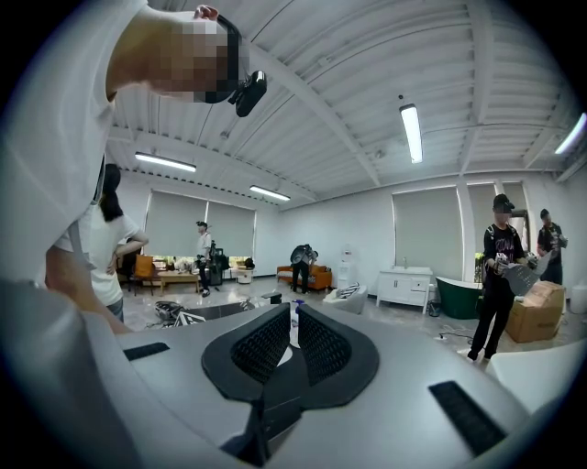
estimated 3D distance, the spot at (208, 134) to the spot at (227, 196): 2.53 m
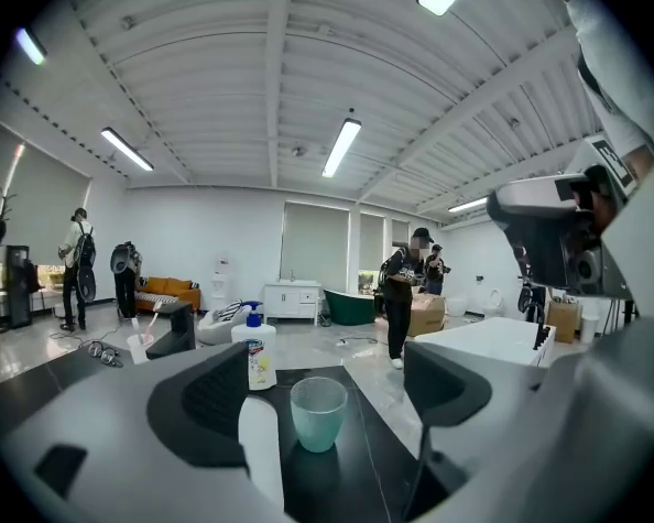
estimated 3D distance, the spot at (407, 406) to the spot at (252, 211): 3.76 m
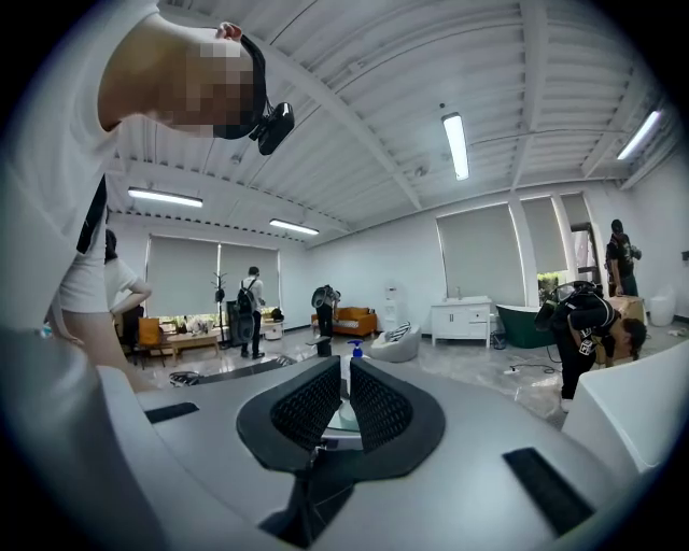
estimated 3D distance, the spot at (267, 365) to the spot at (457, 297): 3.28 m
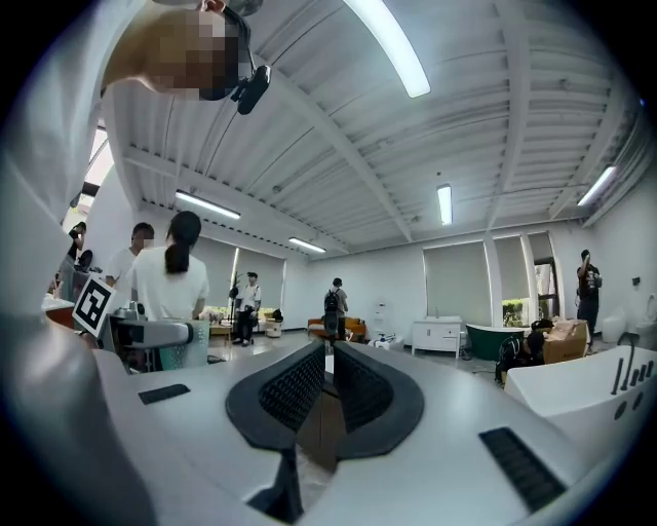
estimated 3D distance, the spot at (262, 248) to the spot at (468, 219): 5.42 m
